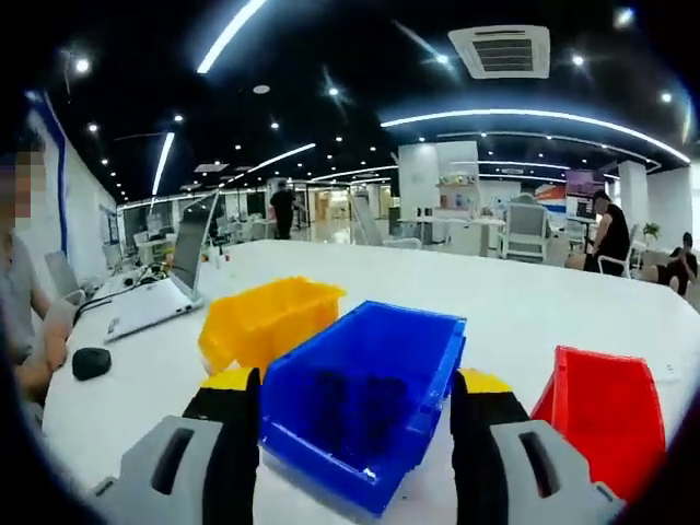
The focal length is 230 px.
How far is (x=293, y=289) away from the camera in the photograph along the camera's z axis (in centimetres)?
33.7

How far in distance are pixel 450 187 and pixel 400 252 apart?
9.681ft

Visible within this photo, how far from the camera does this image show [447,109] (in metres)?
2.81

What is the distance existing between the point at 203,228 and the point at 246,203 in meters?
5.24

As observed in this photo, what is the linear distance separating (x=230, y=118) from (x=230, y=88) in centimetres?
85.3

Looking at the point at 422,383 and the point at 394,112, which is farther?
the point at 394,112

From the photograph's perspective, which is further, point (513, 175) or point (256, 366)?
point (513, 175)

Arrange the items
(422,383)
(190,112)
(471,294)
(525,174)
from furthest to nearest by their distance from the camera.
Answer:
(525,174)
(190,112)
(471,294)
(422,383)

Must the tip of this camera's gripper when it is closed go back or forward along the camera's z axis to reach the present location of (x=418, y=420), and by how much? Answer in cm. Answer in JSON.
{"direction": "back", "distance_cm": 3.2}

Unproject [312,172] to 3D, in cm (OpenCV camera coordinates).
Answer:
(-94.8, -204.8, 476.7)

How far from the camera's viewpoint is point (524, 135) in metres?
3.08

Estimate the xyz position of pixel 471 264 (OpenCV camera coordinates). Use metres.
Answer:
(0.374, -0.001, 0.672)

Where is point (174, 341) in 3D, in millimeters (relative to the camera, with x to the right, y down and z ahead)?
(-302, 129, 281)

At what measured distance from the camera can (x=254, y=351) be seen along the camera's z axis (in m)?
0.20

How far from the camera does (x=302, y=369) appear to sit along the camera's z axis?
0.16m

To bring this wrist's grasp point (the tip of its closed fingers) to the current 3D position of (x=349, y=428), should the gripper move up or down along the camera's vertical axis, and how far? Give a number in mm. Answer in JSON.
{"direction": "down", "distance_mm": 86}

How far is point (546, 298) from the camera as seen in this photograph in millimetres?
371

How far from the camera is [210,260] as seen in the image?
85.4 centimetres

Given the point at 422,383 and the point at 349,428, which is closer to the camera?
the point at 349,428

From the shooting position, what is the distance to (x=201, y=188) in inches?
178.87

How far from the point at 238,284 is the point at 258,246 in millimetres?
710

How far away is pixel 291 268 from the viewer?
0.71 m

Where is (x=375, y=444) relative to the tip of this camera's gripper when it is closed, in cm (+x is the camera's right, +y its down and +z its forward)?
(0.5, 9.0, 1.6)

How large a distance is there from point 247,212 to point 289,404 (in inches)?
219.15

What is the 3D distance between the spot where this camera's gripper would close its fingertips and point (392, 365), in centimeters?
10.6

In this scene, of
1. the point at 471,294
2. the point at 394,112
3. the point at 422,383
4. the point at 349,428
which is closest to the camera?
the point at 349,428

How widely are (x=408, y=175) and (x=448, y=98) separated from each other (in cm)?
207.7
